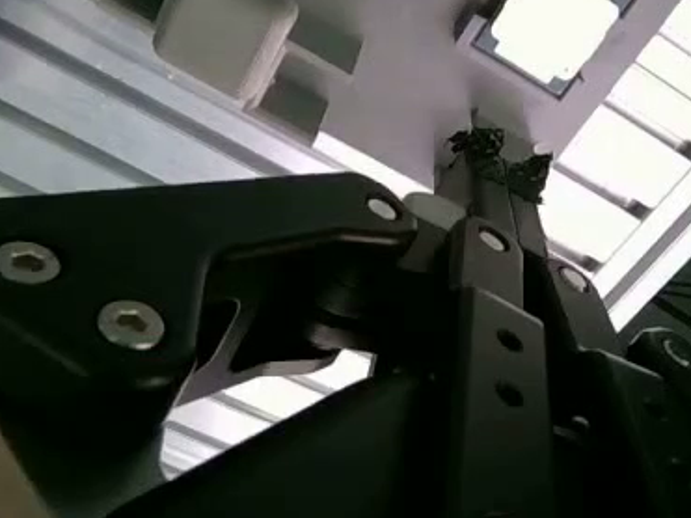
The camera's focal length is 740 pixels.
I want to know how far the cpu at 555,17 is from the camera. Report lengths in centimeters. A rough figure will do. 30cm
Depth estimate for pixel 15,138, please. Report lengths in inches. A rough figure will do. 15in
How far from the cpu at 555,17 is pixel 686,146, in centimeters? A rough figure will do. 10cm
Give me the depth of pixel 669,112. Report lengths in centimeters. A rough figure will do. 34cm
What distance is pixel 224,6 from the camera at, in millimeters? 187mm
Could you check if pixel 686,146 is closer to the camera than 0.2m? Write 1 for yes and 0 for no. 0
